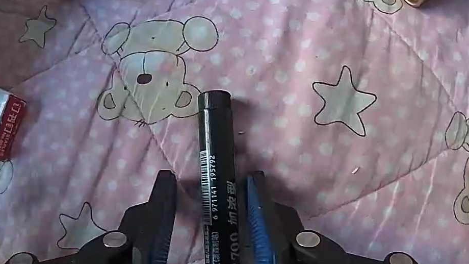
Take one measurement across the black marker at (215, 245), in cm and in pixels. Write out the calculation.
Real size ≈ 1.3 cm
Opposite edges: (203, 246), (239, 244)
Size in the image = √((239 − 203)² + (246 − 244)²) = 36 px
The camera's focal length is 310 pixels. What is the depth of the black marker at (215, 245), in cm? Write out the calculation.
Distance = focal length × real size / size in the image = 310 × 1.3 / 36 = 11.2 cm
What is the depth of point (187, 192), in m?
0.126
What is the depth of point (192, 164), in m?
0.129
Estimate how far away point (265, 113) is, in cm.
13.0
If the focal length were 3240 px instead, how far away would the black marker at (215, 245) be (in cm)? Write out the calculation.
Distance = focal length × real size / size in the image = 3240 × 1.3 / 36 = 117.0 cm
